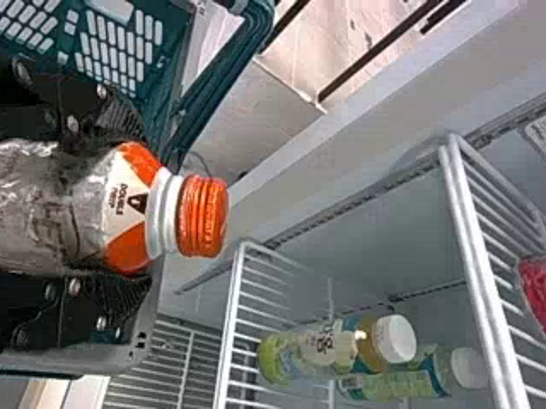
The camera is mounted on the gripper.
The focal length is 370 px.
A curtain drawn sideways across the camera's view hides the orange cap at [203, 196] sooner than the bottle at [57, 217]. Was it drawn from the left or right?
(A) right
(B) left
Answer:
A
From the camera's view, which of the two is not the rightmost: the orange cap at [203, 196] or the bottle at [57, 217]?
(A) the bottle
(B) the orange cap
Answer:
A
